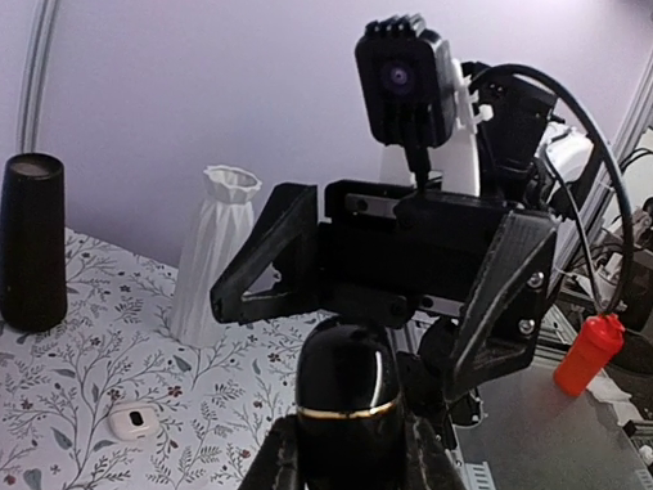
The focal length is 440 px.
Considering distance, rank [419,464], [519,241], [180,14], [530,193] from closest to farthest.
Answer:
1. [419,464]
2. [519,241]
3. [530,193]
4. [180,14]

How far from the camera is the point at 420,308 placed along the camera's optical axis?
214 millimetres

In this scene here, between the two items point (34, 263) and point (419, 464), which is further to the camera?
point (34, 263)

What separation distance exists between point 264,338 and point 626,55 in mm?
767

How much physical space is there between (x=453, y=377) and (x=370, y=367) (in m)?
0.048

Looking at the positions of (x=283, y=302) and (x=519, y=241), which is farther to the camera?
(x=283, y=302)

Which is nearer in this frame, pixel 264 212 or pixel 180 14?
pixel 264 212

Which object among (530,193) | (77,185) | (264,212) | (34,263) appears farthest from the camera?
(77,185)

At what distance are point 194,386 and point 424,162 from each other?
0.438 meters

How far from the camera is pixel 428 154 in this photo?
19.4 cm

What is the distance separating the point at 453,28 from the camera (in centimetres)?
58.9

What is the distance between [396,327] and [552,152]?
0.955 ft

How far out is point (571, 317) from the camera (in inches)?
43.47

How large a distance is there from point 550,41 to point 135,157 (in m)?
0.718

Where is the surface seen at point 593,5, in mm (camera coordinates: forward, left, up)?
(550, -436, 388)

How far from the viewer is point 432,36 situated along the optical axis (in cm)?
14.9

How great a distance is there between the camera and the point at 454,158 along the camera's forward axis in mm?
195

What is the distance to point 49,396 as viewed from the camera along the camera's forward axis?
0.409 meters

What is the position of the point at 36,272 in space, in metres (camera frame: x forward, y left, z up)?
(0.438, 0.339, -0.037)

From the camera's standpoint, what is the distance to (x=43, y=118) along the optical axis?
0.666 m

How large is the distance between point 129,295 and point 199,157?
0.816 feet

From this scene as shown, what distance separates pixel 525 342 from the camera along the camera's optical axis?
0.539ft

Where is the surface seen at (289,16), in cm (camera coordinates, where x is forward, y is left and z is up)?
(59.2, 5.8, 34.0)
